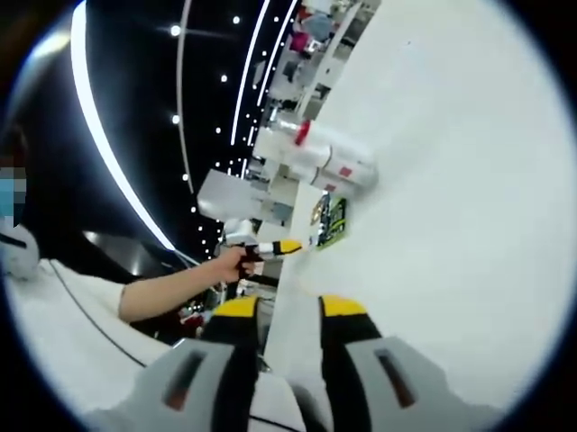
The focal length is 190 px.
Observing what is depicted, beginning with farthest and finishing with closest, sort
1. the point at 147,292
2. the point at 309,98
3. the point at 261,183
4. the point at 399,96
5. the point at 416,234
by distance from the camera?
the point at 261,183 > the point at 309,98 > the point at 147,292 > the point at 399,96 > the point at 416,234

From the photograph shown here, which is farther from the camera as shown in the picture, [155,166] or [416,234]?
[155,166]

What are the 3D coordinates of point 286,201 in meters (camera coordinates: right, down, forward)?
(-0.076, -0.262, 3.946)

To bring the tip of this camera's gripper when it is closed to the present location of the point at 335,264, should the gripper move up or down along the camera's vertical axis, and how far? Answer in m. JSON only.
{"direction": "down", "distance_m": 0.028}

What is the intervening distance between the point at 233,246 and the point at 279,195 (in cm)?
346.7

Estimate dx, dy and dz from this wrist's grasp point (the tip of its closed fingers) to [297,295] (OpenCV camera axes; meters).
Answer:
(0.008, 0.137, 0.286)

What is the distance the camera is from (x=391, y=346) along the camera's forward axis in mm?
48

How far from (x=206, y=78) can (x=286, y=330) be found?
4227 millimetres

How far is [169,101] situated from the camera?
7.148 feet

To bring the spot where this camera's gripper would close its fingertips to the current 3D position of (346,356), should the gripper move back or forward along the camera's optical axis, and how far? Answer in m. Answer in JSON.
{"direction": "back", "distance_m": 0.076}

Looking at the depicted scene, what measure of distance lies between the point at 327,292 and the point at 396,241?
15.7 cm

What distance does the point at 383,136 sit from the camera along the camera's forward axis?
10.17 inches

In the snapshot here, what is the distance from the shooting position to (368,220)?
0.811 ft

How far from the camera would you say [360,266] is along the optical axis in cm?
23.0

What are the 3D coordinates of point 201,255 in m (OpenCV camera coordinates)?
(-2.669, 1.257, 5.177)

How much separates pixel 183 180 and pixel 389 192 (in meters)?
4.437

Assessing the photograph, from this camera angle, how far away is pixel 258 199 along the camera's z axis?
450.9 cm

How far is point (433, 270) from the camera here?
120mm

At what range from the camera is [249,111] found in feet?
17.626

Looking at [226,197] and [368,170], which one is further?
[226,197]

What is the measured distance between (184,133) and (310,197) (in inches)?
141.48

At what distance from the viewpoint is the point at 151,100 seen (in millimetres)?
1814

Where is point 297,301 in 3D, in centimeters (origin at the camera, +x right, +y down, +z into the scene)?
(1.8, 20.2, 39.9)

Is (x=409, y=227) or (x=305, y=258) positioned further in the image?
(x=305, y=258)

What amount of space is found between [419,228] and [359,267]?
10.4cm

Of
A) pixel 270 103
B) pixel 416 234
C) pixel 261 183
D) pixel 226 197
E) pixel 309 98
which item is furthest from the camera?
pixel 270 103

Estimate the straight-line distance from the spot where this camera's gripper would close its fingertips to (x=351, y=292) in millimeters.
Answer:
132
